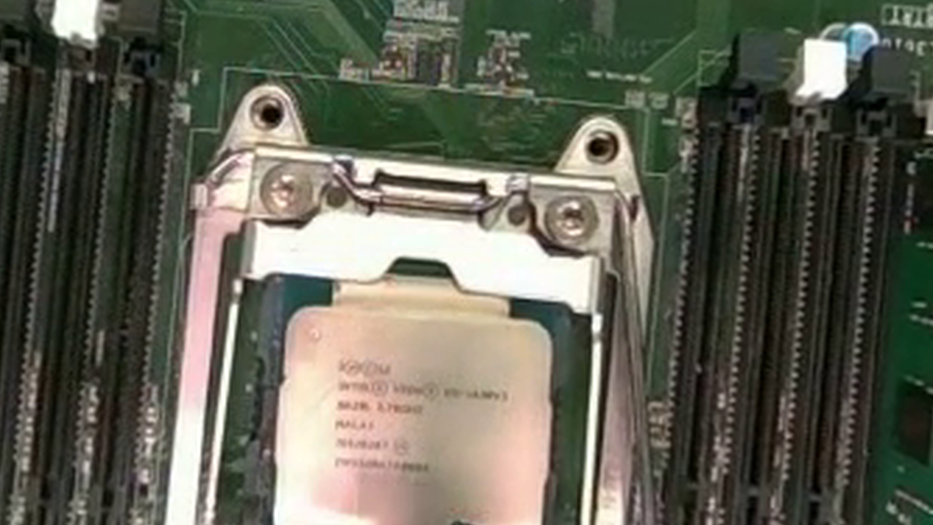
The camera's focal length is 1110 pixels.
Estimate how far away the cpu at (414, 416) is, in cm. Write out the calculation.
Actual size ≈ 4.4 cm
Opposite edges: (278, 412), (552, 421)
Apparent size = √((552 - 278)² + (421 - 412)²) = 274 px
Depth = focal length × actual size / apparent size = 1110 × 4.4 / 274 = 17.8 cm
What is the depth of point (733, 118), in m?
0.17
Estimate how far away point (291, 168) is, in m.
0.18
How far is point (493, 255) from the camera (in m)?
0.18
